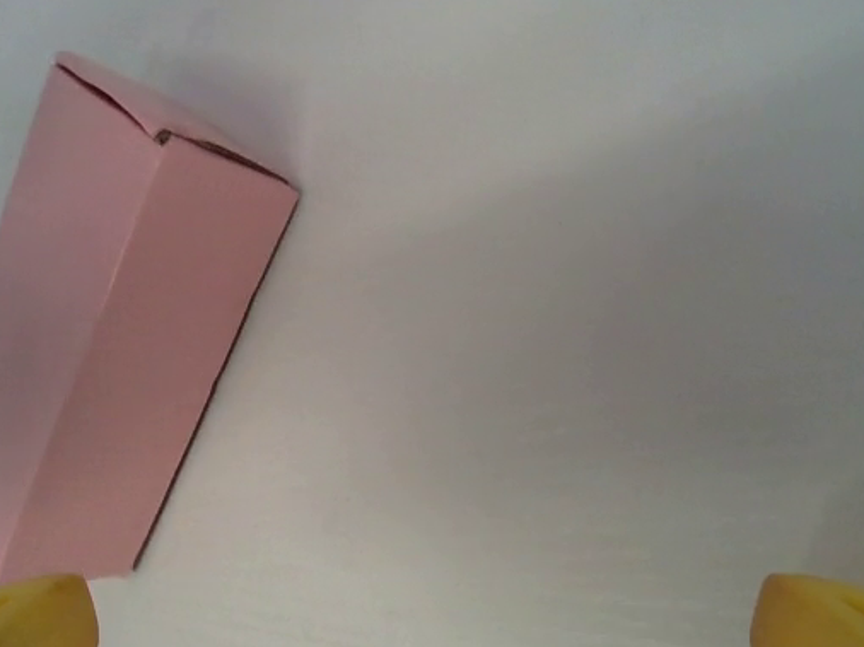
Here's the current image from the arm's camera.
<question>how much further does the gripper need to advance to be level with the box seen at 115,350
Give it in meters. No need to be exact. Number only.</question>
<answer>0.10</answer>
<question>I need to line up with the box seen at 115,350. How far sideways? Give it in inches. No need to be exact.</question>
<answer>left 3</answer>
